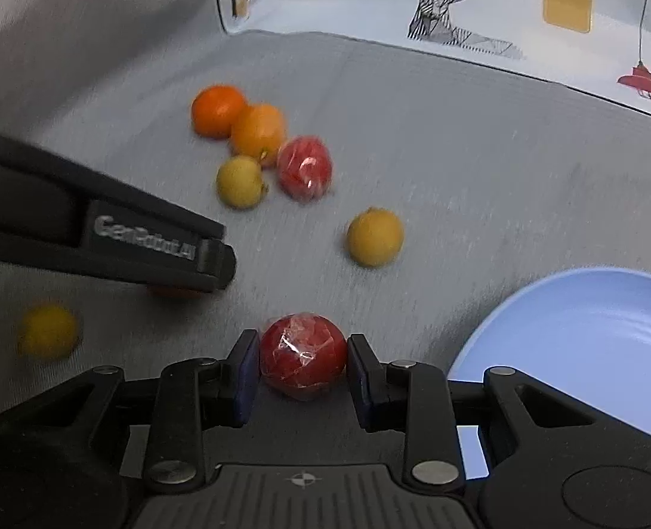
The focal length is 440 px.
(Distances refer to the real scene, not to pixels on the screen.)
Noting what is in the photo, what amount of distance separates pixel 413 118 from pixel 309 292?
0.556ft

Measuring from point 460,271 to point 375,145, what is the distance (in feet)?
0.354

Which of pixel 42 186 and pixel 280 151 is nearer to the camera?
pixel 42 186

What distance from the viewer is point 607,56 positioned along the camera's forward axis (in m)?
0.390

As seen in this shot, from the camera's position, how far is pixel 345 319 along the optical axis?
0.195 m

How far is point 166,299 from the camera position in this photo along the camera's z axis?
197 millimetres

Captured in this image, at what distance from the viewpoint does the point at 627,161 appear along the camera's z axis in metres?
0.282

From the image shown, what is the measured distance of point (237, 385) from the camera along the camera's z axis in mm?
104

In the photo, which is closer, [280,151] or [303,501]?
[303,501]

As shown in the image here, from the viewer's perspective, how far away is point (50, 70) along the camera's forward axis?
224 millimetres

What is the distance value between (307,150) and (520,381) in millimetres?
174

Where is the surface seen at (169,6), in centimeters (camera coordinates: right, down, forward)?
(-12.8, -21.3, 31.0)

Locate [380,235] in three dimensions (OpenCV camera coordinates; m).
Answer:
(0.025, -0.013, 0.203)

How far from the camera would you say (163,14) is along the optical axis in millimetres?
309

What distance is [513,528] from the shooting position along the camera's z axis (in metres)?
0.045

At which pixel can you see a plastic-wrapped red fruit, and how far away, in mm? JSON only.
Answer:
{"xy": [304, 355], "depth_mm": 137}

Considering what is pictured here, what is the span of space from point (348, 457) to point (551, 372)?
0.093 metres

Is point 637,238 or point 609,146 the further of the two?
point 609,146

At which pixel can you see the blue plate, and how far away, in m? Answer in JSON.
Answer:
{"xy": [638, 352], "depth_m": 0.173}
